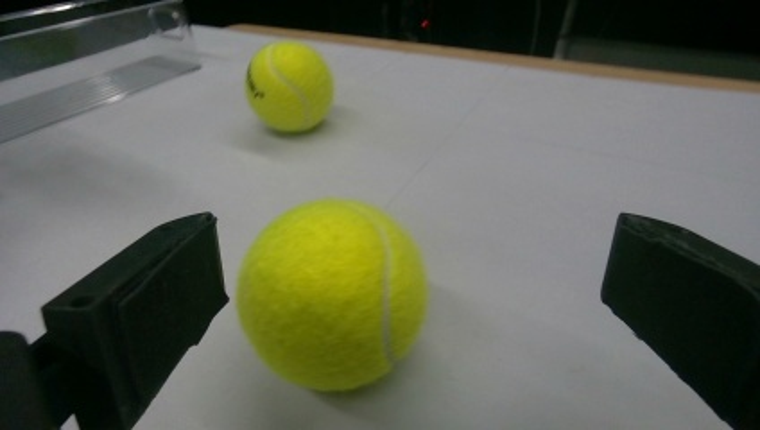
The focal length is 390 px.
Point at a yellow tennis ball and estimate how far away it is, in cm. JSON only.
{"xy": [334, 285], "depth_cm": 11.5}
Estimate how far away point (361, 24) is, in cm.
138.4
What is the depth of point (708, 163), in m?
0.251
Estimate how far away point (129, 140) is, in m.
0.312
